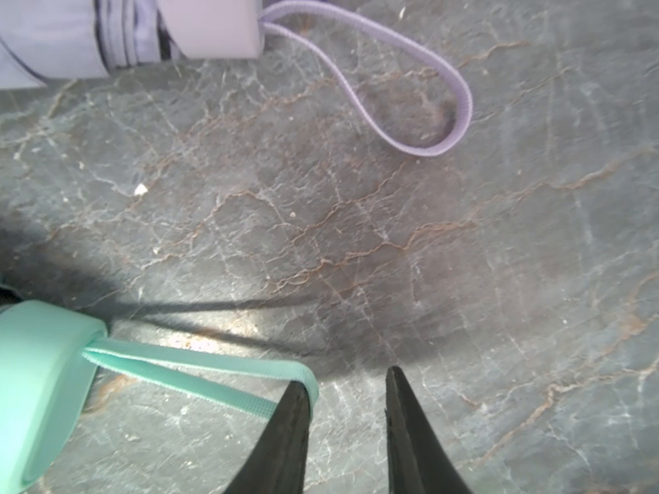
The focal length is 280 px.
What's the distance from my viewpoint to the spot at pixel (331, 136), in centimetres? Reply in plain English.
The camera sees the spot at pixel (331, 136) at a depth of 10 centimetres.
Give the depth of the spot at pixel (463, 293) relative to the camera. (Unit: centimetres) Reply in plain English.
The spot at pixel (463, 293) sits 12 centimetres from the camera.
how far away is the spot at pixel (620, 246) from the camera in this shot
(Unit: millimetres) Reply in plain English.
The estimated depth of the spot at pixel (620, 246) from the camera is 115 millimetres.
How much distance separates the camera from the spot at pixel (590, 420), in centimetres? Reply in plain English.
Seen from the camera, the spot at pixel (590, 420) lies at a depth of 13 centimetres.
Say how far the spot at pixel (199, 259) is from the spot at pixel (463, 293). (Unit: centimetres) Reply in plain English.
A string stretched from the spot at pixel (199, 259) to the spot at pixel (463, 293) would measure 11 centimetres.
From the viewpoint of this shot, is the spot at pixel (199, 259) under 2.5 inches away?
No.
